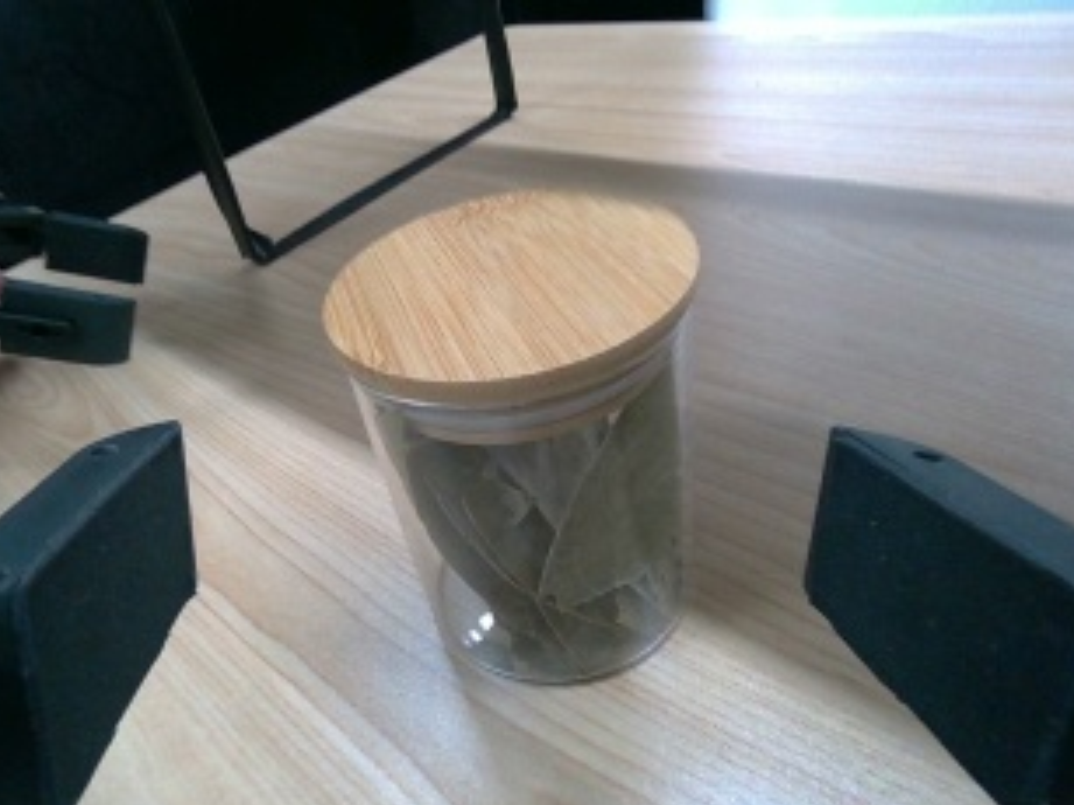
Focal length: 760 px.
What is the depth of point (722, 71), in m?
0.444
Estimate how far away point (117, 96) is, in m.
1.142
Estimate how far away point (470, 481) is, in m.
0.131
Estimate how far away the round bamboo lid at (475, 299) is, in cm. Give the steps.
True size ≈ 6.4 cm
Edges: (327, 299), (687, 299)
Apparent size = 687 − 327 = 360 px
Distance = focal length × true size ÷ apparent size = 760 × 6.4 ÷ 360 = 13.5 cm
